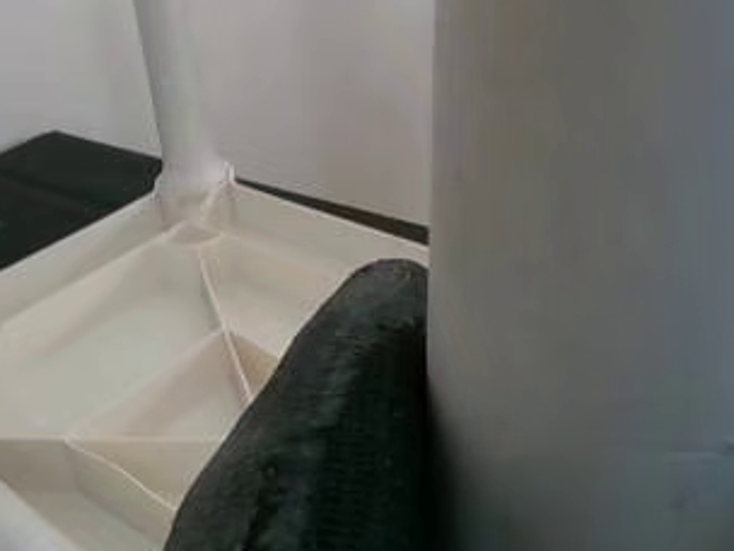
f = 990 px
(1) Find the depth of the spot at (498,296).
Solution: approx. 62 millimetres
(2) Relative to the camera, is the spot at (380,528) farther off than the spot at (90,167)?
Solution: nope
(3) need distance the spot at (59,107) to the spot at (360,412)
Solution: approx. 749 millimetres
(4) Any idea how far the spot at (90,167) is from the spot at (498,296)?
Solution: approx. 668 millimetres
